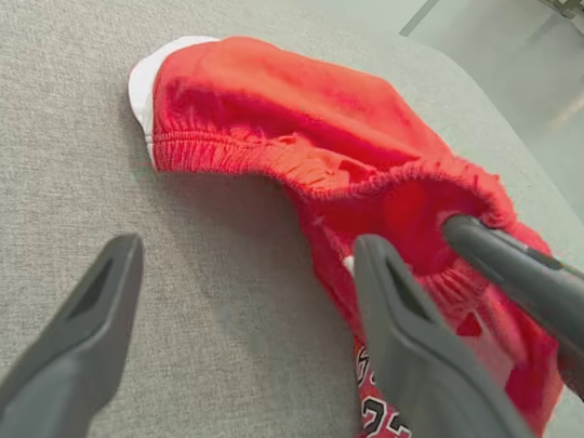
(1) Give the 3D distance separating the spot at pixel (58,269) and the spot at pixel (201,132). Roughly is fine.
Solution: around 8 centimeters
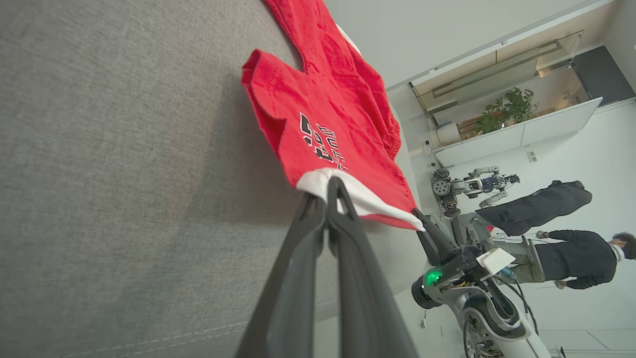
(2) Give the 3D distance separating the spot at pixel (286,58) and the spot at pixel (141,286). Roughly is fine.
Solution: around 21 centimeters
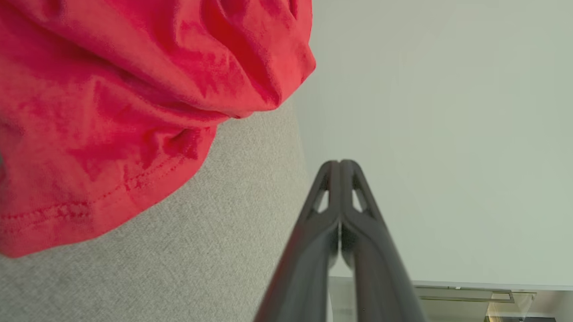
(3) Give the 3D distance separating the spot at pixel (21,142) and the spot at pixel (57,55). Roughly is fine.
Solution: around 3 centimeters
